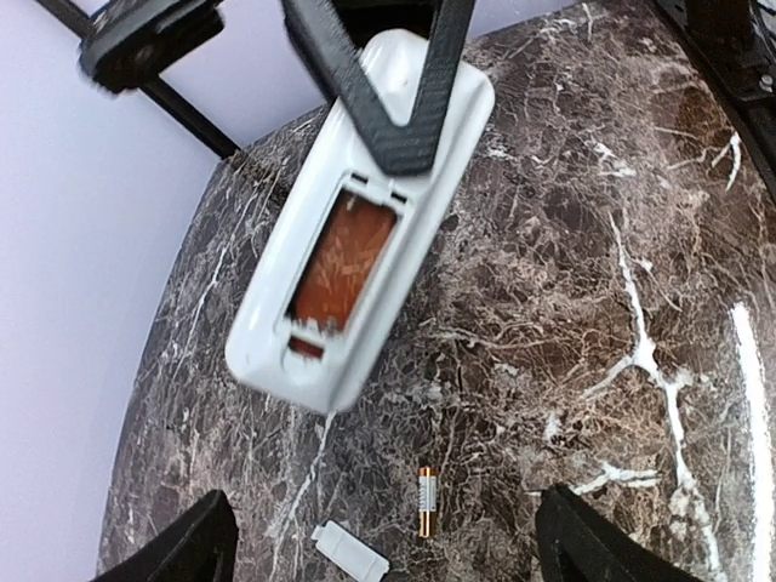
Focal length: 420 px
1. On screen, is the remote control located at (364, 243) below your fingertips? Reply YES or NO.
NO.
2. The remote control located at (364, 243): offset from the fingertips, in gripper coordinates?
The hand-frame displacement from the fingertips to the remote control located at (364, 243) is 7 mm left, 49 mm up and 61 mm forward.
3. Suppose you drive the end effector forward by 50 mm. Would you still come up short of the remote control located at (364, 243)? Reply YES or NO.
YES
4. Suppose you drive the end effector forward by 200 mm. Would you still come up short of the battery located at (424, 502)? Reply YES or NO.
NO
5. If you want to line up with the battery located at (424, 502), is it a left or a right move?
Aligning the TCP with the battery located at (424, 502) requires a shift to the right.
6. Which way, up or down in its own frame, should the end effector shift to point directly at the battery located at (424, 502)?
For pointing at the battery located at (424, 502), the required vertical shift in the tool frame is down.
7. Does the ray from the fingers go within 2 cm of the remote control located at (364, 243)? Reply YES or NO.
NO
